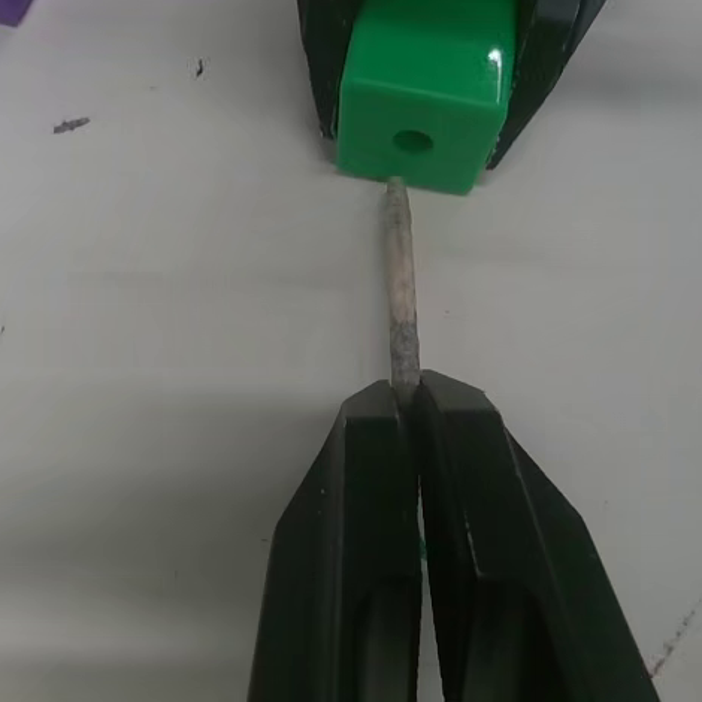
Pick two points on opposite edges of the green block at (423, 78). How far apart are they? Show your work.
Real size: about 2.8 cm
Endpoints: (346, 65), (509, 94)
Size in the image = sqrt((509 - 346)^2 + (94 - 65)^2) = 166 px
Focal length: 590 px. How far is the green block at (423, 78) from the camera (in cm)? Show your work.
Distance = focal length * real size / size in the image = 590 * 2.8 / 166 = 10.0 cm
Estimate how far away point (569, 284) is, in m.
0.11
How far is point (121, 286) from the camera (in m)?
0.11
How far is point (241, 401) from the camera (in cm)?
10.6
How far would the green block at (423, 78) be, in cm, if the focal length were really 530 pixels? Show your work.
Distance = focal length * real size / size in the image = 530 * 2.8 / 166 = 8.9 cm
